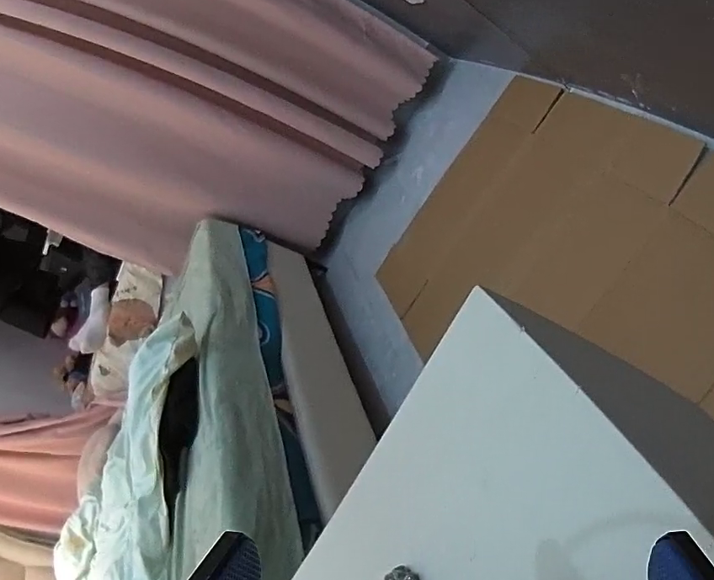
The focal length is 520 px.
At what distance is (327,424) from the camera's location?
940mm

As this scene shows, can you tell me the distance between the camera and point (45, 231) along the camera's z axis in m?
2.373

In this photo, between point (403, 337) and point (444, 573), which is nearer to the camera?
point (444, 573)

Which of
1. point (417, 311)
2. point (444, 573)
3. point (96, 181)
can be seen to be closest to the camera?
point (444, 573)

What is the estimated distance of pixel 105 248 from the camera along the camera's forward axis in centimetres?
161.3

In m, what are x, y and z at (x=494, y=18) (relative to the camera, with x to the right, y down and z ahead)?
(0.244, -0.559, 0.920)

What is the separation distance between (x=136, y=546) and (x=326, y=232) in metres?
1.275

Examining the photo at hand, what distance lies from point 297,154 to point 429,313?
0.719 meters

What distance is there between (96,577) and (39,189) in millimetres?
1207

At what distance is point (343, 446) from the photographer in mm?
905

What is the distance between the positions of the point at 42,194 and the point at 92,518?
1038mm

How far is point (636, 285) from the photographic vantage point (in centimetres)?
71.0

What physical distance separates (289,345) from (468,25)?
2.780 ft

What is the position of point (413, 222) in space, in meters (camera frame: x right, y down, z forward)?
(0.149, -0.184, 1.398)

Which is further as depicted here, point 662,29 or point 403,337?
point 403,337

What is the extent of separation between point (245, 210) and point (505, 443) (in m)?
1.522

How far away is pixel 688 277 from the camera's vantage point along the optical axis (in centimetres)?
63.2

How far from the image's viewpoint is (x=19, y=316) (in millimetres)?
2030

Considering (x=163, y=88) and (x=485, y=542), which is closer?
(x=485, y=542)

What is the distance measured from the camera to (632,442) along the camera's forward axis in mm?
189

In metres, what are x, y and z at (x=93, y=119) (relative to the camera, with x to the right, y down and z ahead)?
(-0.818, -0.556, 1.397)

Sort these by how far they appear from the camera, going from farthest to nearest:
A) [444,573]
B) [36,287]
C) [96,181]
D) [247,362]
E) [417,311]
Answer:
[36,287] > [96,181] > [417,311] > [247,362] > [444,573]

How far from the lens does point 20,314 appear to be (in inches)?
79.73
